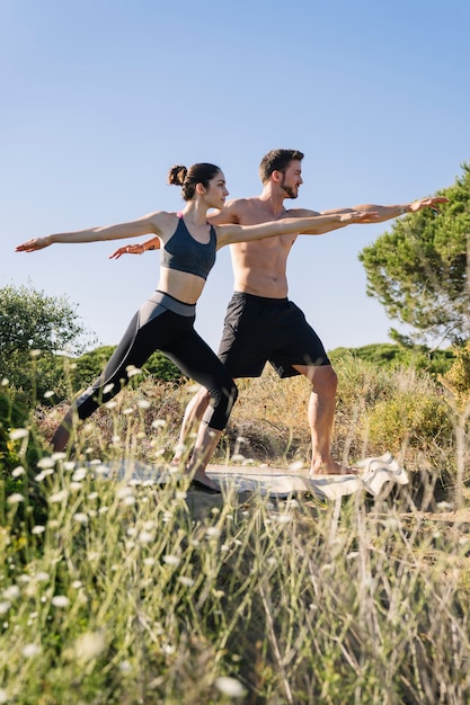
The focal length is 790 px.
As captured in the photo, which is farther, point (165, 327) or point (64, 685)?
point (165, 327)

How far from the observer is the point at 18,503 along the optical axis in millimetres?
3928

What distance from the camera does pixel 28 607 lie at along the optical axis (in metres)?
3.11

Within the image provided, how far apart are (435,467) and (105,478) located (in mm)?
3932

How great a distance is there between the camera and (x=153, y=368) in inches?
510

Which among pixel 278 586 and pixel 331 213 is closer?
pixel 278 586

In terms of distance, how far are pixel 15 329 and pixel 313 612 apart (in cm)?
948

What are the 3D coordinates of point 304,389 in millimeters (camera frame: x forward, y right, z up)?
(10594, 937, -491)

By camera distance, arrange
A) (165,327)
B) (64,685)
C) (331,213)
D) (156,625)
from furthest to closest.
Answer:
1. (331,213)
2. (165,327)
3. (156,625)
4. (64,685)

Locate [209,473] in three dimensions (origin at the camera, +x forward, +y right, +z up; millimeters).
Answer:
(5969, -196, -915)

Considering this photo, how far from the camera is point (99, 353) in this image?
1445cm

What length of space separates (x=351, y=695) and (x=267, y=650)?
451 mm

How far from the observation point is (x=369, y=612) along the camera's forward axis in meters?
3.07

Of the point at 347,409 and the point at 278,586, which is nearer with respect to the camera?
the point at 278,586

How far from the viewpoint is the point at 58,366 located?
1096 centimetres

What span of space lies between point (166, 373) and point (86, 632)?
397 inches

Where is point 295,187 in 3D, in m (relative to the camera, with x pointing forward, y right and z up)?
(6.14, 0.47, 1.28)

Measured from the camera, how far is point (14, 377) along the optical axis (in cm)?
1113

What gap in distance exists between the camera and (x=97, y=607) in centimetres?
310

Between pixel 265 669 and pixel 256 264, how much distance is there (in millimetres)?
3350

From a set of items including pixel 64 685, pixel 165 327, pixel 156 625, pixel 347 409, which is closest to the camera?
pixel 64 685

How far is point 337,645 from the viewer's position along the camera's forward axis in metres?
3.36

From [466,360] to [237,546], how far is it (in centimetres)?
691
